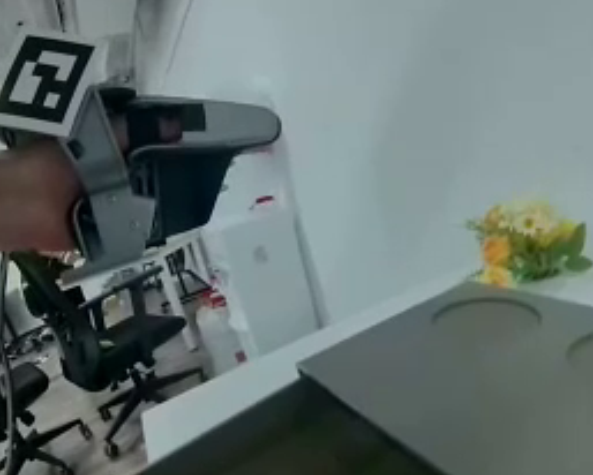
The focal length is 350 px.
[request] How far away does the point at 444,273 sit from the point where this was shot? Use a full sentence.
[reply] The point at 444,273 sits 0.696 m from the camera.
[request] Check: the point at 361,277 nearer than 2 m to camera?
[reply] Yep
